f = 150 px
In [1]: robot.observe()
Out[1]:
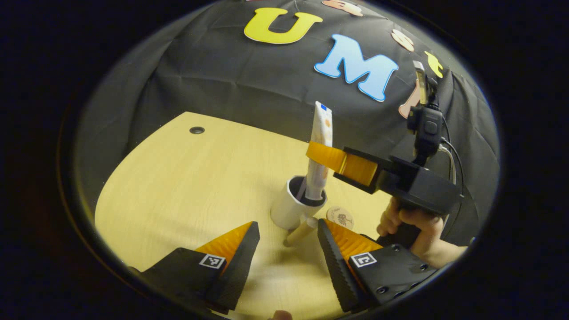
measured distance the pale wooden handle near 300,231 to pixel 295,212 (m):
0.042
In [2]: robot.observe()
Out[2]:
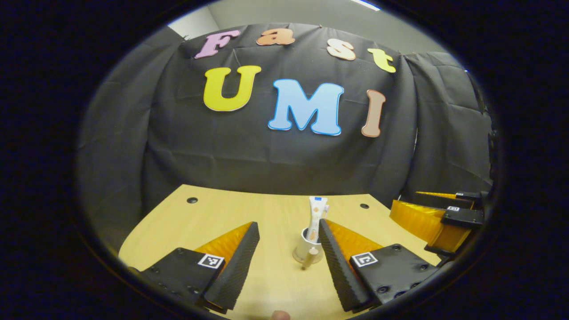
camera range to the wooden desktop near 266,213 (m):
0.619
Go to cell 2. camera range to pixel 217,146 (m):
0.720
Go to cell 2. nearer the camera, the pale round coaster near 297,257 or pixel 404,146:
pale round coaster near 297,257
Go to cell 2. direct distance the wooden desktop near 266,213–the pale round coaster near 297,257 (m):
0.301
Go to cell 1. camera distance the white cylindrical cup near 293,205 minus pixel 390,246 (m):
0.166
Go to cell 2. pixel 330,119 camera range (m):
0.728
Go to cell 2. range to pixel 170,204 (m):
0.502
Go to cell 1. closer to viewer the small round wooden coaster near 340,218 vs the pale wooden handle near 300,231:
pale wooden handle
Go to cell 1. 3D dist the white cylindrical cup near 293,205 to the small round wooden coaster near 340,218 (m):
0.208
